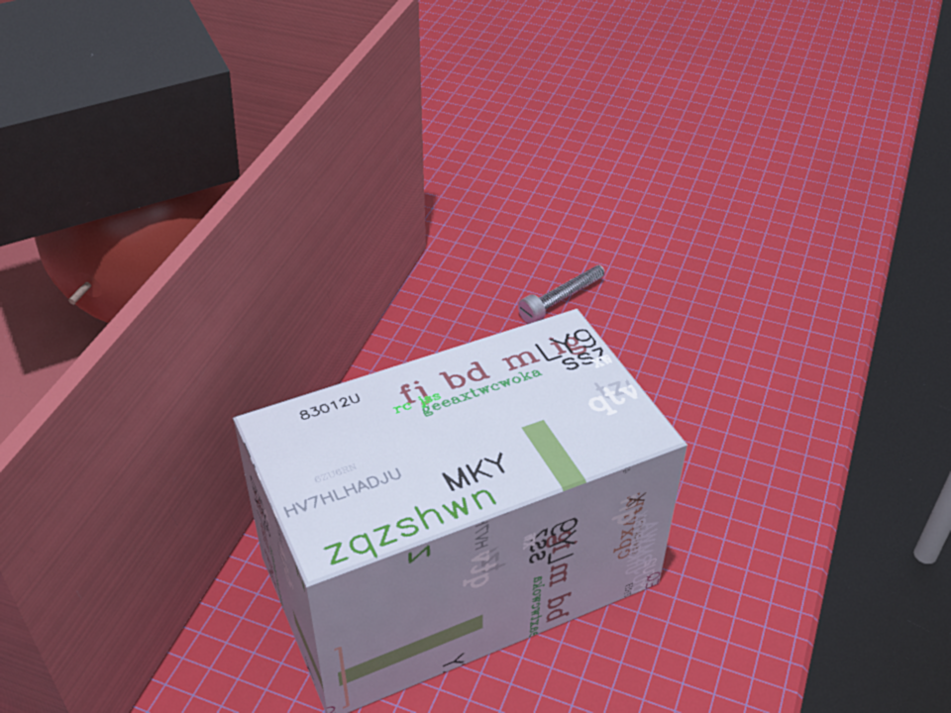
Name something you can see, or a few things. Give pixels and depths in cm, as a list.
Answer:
- box (459, 504): 31.1 cm

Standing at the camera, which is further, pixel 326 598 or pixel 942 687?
pixel 942 687

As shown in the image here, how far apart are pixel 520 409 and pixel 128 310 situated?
116mm

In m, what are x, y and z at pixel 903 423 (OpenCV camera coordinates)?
(0.616, 0.096, 1.618)

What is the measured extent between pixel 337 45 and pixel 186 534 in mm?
205

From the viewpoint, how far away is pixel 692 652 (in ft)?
1.177

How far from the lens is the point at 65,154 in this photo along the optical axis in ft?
1.188

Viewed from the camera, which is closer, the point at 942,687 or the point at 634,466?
the point at 634,466

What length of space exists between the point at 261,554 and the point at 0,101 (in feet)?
0.552

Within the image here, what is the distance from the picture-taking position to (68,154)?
1.190ft

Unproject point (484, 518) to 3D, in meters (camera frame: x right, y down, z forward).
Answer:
(0.003, 0.044, 0.308)

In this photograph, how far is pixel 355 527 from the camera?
0.305m

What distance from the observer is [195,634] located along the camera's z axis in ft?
1.188

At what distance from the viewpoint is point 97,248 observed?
406 millimetres

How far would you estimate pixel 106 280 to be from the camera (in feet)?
1.355

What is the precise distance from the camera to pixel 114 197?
386mm

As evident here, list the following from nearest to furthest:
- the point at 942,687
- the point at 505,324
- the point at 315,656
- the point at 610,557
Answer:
the point at 315,656 < the point at 610,557 < the point at 505,324 < the point at 942,687

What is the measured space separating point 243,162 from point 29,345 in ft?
0.402
